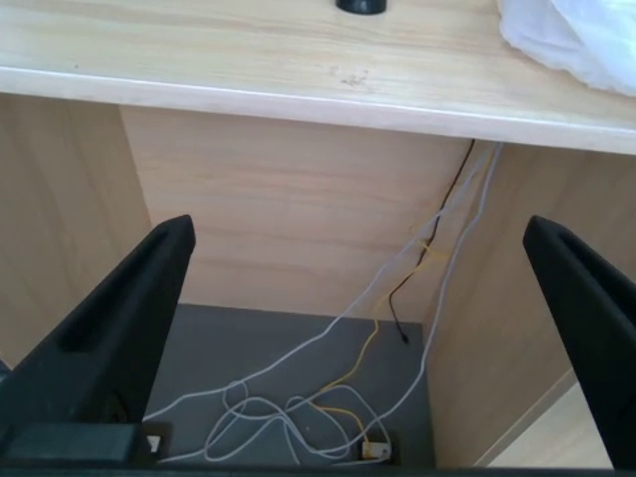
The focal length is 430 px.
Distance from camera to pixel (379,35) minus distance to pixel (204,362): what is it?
-84.6 centimetres

